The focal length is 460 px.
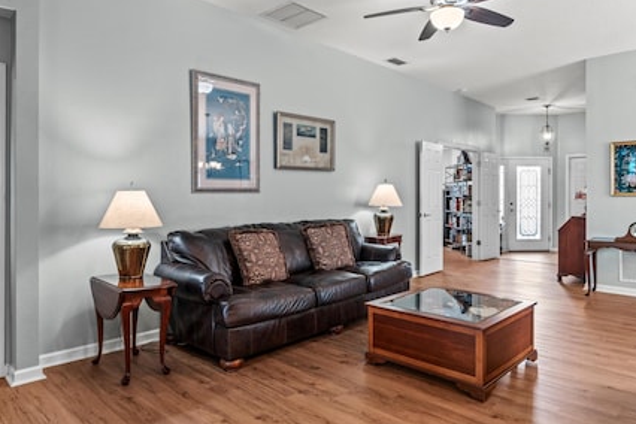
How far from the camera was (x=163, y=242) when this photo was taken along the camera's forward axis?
392cm

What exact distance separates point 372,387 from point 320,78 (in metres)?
3.70

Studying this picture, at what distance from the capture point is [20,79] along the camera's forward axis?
3039mm

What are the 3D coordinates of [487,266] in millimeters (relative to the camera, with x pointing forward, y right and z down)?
(7905, 2946, 946)

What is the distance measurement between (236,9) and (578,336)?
4328 mm

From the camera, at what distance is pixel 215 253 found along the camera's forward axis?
386 centimetres

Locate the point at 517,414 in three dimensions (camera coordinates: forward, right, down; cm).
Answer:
(256, 112, 113)

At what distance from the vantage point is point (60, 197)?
11.3ft

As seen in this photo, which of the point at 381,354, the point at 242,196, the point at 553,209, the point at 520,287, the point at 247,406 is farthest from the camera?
the point at 553,209

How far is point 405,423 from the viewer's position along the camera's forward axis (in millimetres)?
2469

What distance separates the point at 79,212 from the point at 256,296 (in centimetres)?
147

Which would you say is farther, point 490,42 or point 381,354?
point 490,42

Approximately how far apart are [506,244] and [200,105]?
7941 mm

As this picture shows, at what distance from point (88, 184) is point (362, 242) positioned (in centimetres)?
285

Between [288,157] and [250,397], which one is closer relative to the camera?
[250,397]

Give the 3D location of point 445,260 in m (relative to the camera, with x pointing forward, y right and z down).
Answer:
(8.54, 2.39, 0.91)

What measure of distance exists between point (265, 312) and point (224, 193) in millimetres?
1501

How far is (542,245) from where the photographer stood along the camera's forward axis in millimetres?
9912

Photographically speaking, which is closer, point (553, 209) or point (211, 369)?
point (211, 369)

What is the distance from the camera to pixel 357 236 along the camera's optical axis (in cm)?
525

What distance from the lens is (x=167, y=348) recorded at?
146 inches

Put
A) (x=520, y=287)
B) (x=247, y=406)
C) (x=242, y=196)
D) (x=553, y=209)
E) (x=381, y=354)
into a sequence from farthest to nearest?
(x=553, y=209), (x=520, y=287), (x=242, y=196), (x=381, y=354), (x=247, y=406)

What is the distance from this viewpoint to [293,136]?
5108 millimetres
